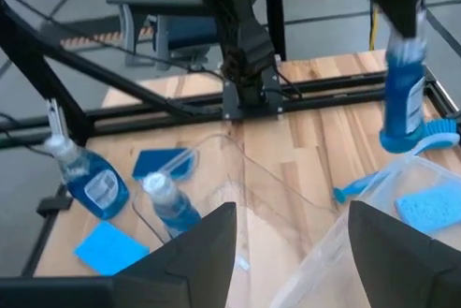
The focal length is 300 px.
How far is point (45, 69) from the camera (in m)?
0.521
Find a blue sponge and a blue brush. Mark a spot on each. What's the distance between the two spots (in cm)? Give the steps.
Blue sponge: pixel (434, 208), depth ≈ 45.2 cm
Blue brush: pixel (440, 136), depth ≈ 52.0 cm
Gap in the image plane ≈ 12.4 cm
Depth gap = 52.0 - 45.2 = 6.8 cm
Distance = √(gap in the image plane² + depth gap²) = √(12.4² + 6.8²) = 14.1 cm
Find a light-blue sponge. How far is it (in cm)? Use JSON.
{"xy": [108, 250], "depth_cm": 46.2}
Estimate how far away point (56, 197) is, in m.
0.549
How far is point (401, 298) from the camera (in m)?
0.073
